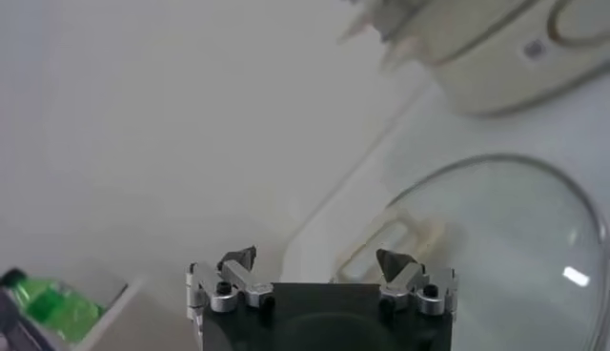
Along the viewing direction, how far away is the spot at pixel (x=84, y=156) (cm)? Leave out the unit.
66.6
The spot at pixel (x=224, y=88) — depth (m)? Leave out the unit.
0.624
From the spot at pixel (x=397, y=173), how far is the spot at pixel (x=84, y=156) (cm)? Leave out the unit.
64.5
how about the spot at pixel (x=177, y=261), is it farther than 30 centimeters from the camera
Yes.
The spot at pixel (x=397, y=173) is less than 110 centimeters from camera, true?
Yes.
